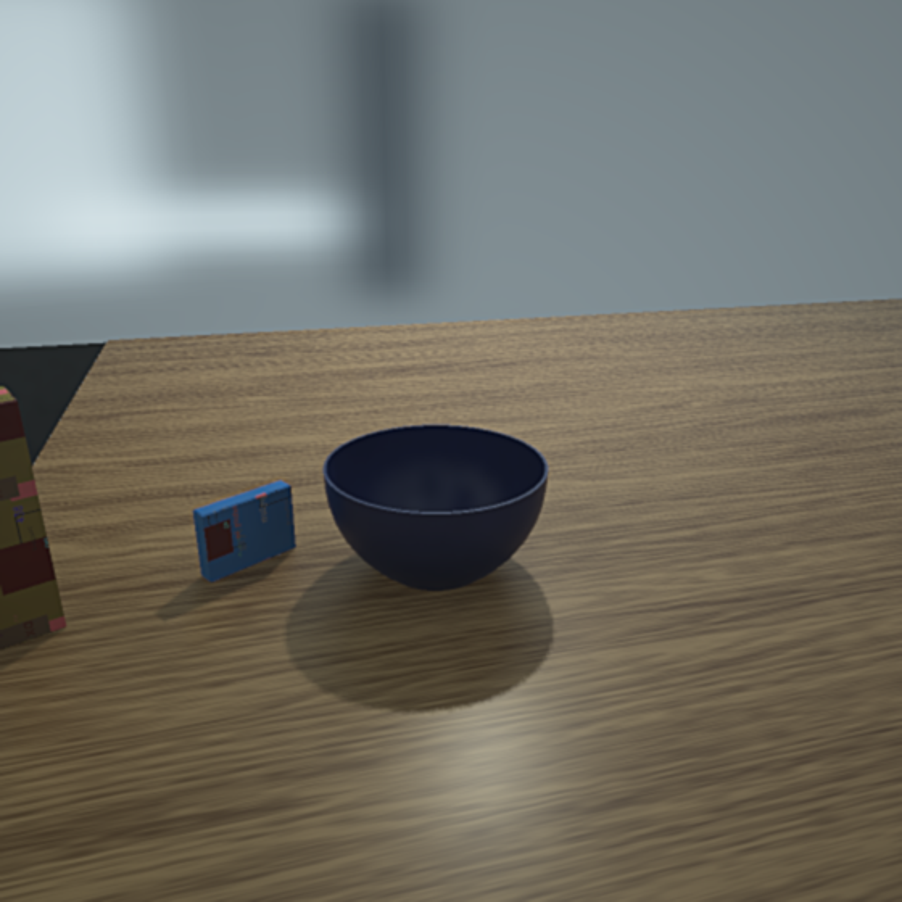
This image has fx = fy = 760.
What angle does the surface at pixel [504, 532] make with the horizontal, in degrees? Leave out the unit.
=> 80
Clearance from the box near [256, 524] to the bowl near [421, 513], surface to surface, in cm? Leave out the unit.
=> 3
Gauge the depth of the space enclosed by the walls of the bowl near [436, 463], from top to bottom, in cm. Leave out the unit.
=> 6
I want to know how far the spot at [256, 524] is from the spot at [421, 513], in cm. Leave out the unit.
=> 12
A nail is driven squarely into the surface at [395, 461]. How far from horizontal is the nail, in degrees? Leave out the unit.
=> 13
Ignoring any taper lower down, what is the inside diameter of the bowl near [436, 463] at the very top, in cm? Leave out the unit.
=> 12
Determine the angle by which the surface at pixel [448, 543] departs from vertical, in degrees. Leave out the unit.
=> 10
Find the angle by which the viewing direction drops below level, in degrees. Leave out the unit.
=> 22
